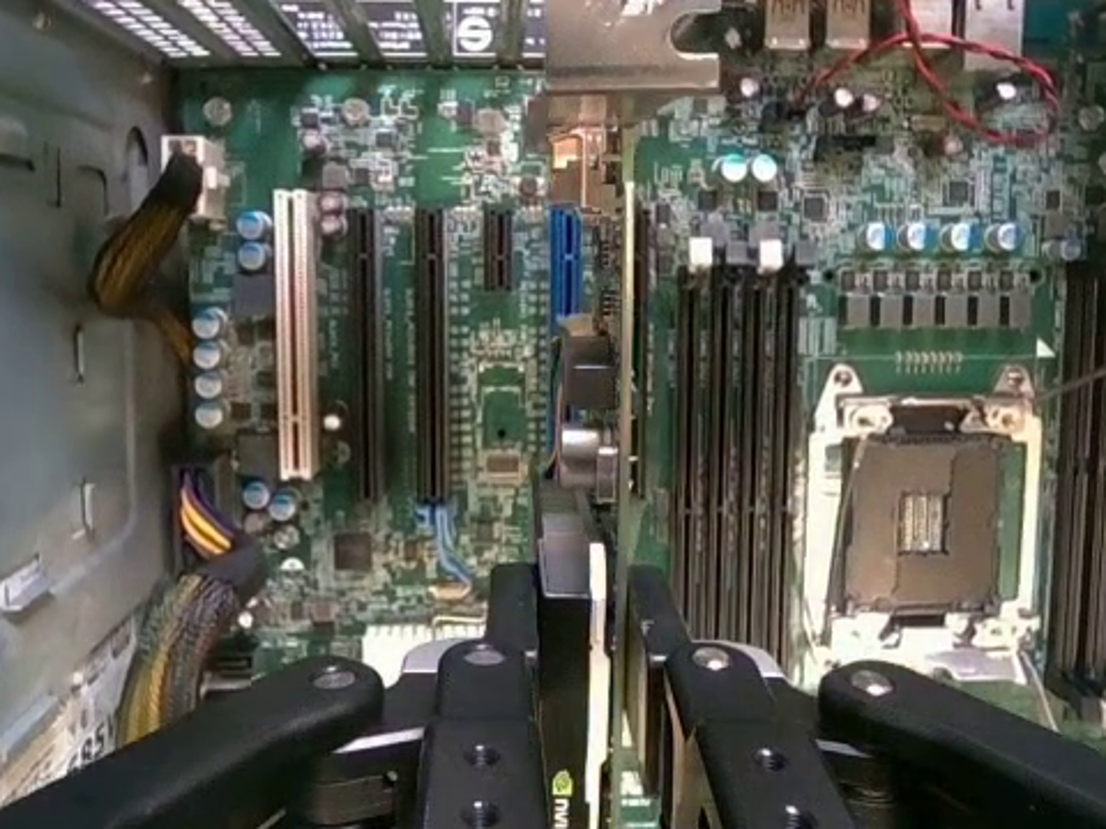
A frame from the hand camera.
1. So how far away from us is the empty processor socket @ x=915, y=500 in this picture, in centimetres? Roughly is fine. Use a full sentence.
In this image, the depth of the empty processor socket @ x=915, y=500 is roughly 29 centimetres.
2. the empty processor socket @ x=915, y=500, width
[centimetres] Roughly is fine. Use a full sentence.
To fit around the empty processor socket @ x=915, y=500, the fingers should spread 5 centimetres.
